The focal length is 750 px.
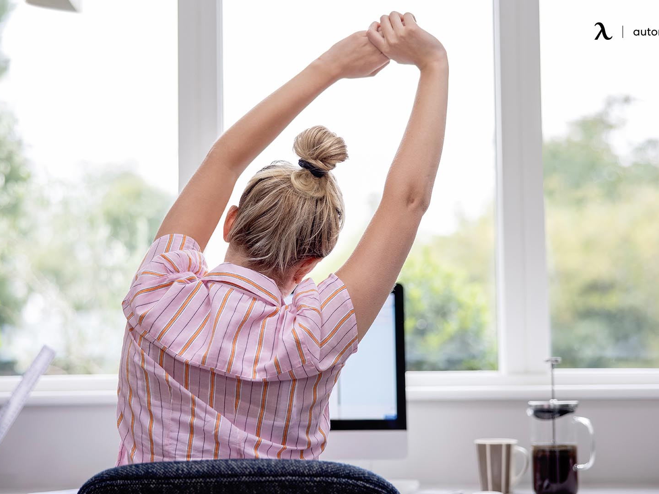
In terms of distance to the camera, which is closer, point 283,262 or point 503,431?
point 283,262

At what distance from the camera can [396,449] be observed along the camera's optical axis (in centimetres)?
168

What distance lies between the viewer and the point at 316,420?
2.90 ft

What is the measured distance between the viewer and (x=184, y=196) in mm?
1064

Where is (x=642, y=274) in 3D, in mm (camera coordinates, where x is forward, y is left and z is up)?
(2107, -871, -77)

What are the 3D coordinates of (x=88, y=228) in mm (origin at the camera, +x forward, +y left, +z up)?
(2130, 696, 54)

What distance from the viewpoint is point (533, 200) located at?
208 centimetres

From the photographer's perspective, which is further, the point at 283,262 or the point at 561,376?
the point at 561,376

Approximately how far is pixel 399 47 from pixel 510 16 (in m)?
1.16

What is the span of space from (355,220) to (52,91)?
97cm

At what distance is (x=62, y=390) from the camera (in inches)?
80.0

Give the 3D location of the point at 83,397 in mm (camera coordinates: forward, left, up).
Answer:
(1901, 634, -389)

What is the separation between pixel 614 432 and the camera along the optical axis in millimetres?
1920

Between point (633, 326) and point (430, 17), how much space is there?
41.4 inches

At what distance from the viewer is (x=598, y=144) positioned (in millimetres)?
2145

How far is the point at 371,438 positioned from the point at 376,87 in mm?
1006

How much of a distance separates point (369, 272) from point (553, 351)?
54.4 inches

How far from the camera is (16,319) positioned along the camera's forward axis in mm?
2107

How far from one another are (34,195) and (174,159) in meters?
0.42

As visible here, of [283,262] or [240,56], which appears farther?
[240,56]

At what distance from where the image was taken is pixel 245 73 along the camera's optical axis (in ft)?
7.06
